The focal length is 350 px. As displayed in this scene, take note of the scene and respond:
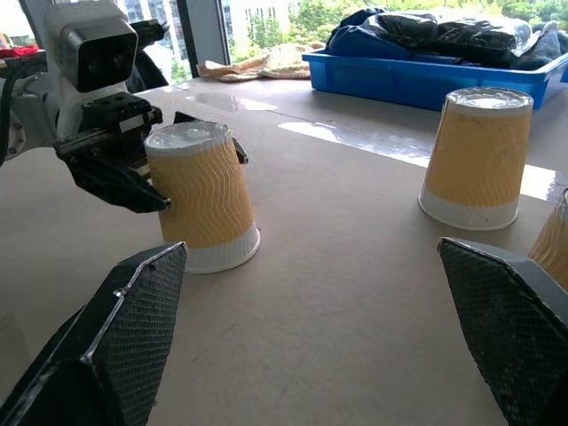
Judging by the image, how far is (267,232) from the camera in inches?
10.81

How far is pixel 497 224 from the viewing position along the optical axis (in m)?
0.247

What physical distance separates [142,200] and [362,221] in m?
0.161

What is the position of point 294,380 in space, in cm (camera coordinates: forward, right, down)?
(17.0, 0.7, 8.1)

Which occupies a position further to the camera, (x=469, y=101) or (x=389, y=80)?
(x=389, y=80)

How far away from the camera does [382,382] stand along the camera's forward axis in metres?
0.165

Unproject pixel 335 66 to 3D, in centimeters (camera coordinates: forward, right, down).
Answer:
(55.2, 8.8, -23.3)

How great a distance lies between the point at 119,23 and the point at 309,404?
0.253 meters

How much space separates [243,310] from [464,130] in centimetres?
18.2

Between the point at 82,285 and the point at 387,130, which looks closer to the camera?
the point at 82,285

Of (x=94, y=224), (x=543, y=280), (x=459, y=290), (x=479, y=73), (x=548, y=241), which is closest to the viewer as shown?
(x=543, y=280)

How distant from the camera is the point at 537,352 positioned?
0.062 metres

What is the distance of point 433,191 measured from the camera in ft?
0.851

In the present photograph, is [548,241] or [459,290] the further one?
[548,241]

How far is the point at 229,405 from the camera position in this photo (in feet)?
0.531

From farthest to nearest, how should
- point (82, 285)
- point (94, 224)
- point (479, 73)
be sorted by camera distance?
point (479, 73) > point (94, 224) > point (82, 285)

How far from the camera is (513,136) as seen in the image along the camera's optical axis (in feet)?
0.730

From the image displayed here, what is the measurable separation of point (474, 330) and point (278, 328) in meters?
0.129

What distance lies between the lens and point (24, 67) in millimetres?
273

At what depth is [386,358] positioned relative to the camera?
17.4 centimetres

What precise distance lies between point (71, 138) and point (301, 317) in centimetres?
18.6

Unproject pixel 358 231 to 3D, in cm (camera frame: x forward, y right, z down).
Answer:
(26.4, 5.9, 1.4)

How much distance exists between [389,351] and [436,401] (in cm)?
3.1
